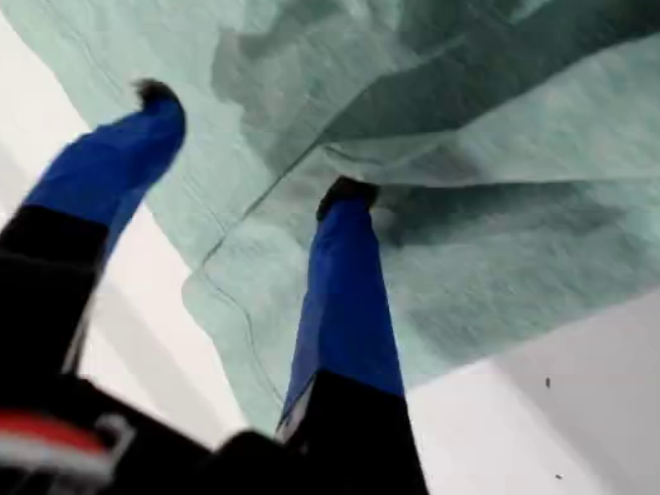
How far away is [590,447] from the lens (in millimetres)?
168

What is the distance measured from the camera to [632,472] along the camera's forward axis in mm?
164

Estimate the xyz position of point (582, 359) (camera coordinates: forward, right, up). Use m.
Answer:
(0.158, 0.064, -0.028)

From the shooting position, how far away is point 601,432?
0.538 feet

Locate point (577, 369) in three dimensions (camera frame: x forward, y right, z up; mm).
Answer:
(160, 63, -31)

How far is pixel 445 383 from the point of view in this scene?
0.612 ft

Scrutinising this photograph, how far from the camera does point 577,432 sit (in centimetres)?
16.8

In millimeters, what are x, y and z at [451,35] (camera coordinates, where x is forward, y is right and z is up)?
(138, 27, 47)

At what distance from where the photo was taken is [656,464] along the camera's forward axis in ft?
0.521

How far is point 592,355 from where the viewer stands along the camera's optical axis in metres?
0.156

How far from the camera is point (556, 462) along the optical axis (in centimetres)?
17.5

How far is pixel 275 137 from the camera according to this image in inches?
6.78

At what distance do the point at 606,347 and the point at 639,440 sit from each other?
0.028 meters
